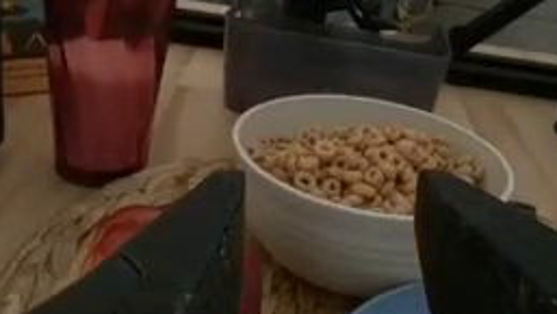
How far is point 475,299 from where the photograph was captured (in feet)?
0.281

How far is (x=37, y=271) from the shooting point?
376 mm

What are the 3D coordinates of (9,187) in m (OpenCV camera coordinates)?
(-0.172, 0.019, 0.452)

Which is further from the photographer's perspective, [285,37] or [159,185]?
[285,37]

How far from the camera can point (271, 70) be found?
1.916 ft

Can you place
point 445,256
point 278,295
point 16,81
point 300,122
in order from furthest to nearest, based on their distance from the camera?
point 16,81, point 300,122, point 278,295, point 445,256

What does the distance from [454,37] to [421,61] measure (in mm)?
205

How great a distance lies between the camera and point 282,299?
376 mm

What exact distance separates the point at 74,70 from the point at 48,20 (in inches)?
1.39

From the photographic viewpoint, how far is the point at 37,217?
1.405 feet

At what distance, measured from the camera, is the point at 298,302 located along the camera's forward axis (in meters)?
0.374

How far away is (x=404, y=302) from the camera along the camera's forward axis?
34.8cm

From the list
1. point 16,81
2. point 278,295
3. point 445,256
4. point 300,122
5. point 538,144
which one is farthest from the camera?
point 538,144

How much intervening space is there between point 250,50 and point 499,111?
0.292 metres

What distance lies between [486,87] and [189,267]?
752 millimetres

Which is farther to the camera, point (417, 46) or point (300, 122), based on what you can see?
point (417, 46)

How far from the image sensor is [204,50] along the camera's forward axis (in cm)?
76.3

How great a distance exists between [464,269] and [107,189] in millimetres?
395

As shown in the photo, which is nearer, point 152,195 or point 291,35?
point 152,195

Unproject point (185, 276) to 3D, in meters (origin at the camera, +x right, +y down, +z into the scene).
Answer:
(-0.009, 0.012, 0.071)

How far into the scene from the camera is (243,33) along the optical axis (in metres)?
0.573

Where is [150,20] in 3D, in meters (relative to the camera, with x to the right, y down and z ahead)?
(-0.081, -0.087, 0.440)

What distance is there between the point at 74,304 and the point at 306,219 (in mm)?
273
